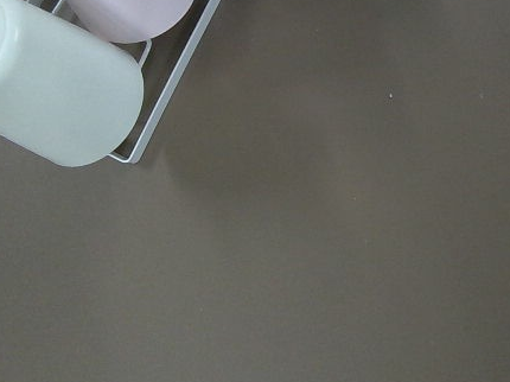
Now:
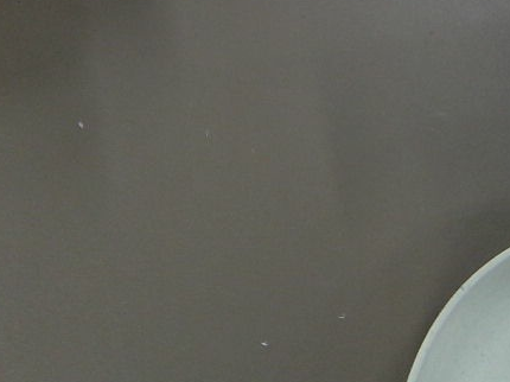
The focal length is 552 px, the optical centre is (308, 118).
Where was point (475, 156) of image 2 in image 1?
out of view
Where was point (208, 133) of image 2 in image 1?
[479, 94]
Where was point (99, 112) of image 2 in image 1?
[399, 84]
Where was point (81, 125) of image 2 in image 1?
[389, 94]
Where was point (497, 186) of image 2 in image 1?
out of view
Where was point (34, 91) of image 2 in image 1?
[353, 72]
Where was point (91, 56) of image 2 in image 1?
[388, 43]
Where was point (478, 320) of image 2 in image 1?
out of view
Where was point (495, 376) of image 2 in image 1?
out of view
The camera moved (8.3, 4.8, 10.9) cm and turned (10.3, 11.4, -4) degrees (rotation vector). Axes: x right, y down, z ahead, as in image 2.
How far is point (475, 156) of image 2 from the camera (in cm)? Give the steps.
Same point in image 1: out of view, so can't triangulate
Estimated depth ≈ 26.5 cm
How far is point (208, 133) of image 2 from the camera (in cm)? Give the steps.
Same point in image 1: (479, 94)
Lens distortion: small
Without the rotation = (479, 94) rotated by (-10.3, -11.4, 4) degrees = (363, 201)
Shift in x = 363 − 208 = 155 px
Pixels from centre = 363 − 308 = 55 px
Depth = (focal length × move right − pixels from centre × move ahead) / shift = (552 × 8.3 − 55 × 10.9) / 155 = (4581.6 − 599.5) / 155 = 3982.1 / 155 = 25.7 cm
